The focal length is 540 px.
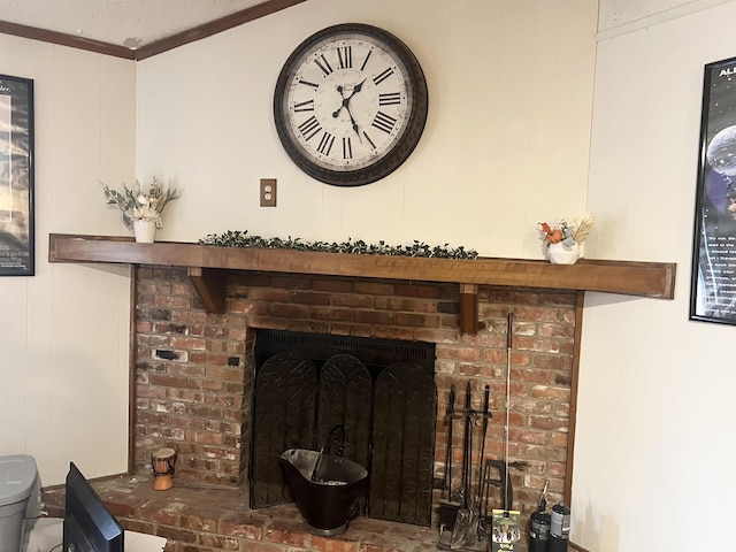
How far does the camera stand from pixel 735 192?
170cm

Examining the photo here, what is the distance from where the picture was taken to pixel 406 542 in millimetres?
2252

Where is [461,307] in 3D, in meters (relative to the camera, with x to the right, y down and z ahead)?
(0.38, 0.13, 2.20)

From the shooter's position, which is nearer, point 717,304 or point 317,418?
point 717,304

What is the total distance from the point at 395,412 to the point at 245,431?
2.59 feet

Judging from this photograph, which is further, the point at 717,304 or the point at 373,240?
the point at 373,240

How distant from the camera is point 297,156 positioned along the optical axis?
239 centimetres

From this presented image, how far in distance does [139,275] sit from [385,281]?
4.11 feet

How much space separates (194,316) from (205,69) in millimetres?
1176

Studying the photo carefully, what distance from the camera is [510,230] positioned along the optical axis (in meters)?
2.19

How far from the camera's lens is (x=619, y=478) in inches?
80.0

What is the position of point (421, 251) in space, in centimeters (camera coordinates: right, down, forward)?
(22, -10, 220)

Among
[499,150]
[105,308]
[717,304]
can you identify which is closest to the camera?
[717,304]

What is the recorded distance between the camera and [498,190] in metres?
2.20

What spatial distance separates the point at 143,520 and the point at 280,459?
71 cm

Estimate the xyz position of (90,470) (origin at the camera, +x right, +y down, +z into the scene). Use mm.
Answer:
(-1349, 947, 2633)

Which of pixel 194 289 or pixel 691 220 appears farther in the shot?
pixel 194 289

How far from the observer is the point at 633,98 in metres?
1.98

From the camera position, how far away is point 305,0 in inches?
94.0

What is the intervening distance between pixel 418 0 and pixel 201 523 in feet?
7.95

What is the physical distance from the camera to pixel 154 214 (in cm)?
249

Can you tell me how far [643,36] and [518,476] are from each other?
1775 millimetres

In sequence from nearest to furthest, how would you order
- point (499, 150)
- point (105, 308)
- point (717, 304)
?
point (717, 304) < point (499, 150) < point (105, 308)
